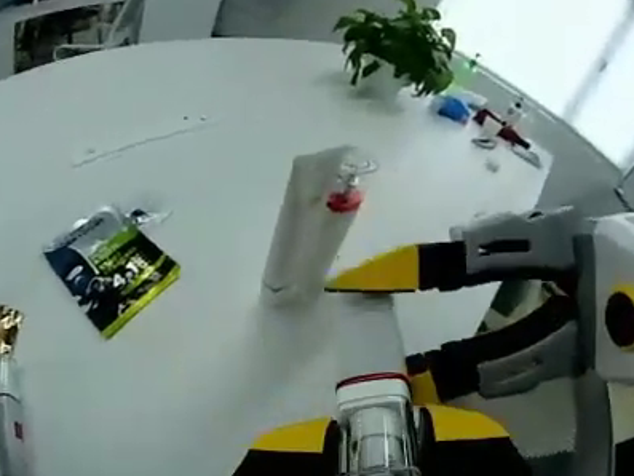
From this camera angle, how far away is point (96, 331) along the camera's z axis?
27.8 centimetres

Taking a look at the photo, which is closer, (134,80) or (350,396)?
(350,396)

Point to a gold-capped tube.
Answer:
(5, 392)

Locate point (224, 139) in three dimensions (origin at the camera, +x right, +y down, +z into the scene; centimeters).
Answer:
(-16.8, -17.4, 57.1)

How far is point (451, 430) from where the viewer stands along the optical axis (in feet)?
0.260

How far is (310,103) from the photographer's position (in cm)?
80.3

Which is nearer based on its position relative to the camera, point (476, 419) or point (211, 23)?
point (476, 419)

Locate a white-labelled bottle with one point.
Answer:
[374,448]

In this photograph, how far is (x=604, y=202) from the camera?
1.635m

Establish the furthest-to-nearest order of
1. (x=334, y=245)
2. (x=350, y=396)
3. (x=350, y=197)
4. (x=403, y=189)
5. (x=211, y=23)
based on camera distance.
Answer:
(x=211, y=23) → (x=403, y=189) → (x=334, y=245) → (x=350, y=197) → (x=350, y=396)

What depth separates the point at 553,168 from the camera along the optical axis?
1.833m

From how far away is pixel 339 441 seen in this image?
10.0 centimetres

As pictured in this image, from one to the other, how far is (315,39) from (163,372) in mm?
3034

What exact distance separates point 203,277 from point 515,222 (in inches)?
12.57

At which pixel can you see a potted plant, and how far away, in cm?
(403, 40), 80.9 cm

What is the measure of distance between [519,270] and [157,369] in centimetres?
30.4

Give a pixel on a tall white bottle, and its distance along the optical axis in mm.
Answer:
(307, 224), 293 mm

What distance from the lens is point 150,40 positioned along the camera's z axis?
2237 mm

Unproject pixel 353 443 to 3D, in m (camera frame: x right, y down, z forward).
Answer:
(0.010, 0.068, 0.097)

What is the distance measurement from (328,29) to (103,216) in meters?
2.818

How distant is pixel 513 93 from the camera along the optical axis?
185.9 cm

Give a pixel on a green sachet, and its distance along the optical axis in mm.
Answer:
[115,272], 329 mm

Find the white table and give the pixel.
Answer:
(45,144)
